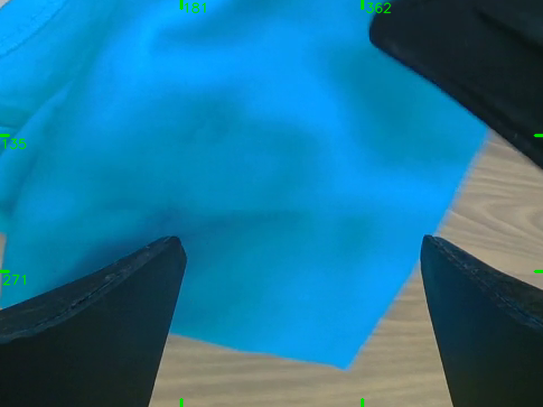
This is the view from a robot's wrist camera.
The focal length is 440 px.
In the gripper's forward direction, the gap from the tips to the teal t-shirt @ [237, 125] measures 5.8 centimetres.
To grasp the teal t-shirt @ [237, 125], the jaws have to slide left.
